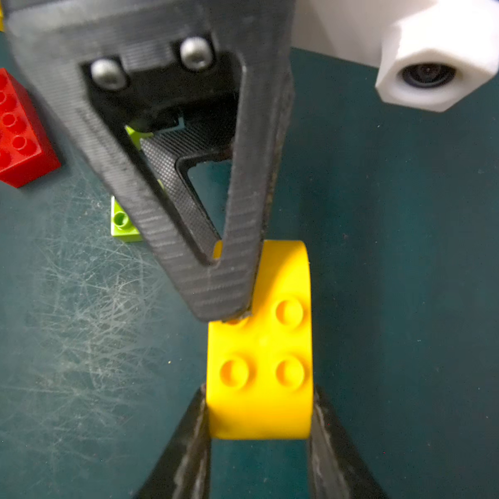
the yellow round-topped brick, width
A) 1.8 centimetres
B) 3.3 centimetres
C) 1.0 centimetres
D) 5.9 centimetres
B
